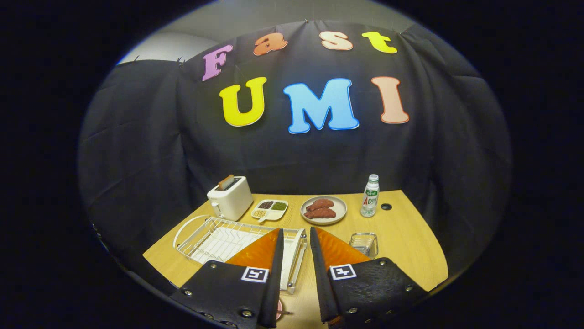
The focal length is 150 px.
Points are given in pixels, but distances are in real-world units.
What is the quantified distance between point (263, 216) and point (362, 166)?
56.6cm

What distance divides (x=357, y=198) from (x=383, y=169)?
9.24 inches

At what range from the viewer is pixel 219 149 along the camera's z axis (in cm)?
84.5

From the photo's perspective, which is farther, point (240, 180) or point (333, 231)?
point (240, 180)

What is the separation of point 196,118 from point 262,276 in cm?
110.3

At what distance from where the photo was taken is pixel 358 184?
0.77 metres

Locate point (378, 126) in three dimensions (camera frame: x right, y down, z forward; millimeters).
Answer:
(417, -253, 648)

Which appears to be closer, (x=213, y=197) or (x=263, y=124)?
(x=213, y=197)

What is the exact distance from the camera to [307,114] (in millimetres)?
696

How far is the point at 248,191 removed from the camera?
0.74m

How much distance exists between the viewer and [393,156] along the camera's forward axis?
26.68 inches

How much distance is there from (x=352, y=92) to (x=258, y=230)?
84.4cm

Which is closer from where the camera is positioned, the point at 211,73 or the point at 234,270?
the point at 234,270

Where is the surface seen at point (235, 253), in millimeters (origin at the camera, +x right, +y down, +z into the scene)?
(-209, 326, 407)

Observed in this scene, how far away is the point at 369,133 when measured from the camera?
0.67 m

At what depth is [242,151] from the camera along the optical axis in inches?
32.34

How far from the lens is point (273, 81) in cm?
65.8

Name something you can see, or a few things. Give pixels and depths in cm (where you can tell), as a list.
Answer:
- small white bottle [370,195]: 50.1 cm
- white wire dish rack [219,237]
- light wooden bench [405,232]: 37.5 cm
- white toaster [230,197]: 58.9 cm
- white divided dish [270,209]: 67.1 cm
- small clear wire basket [365,243]
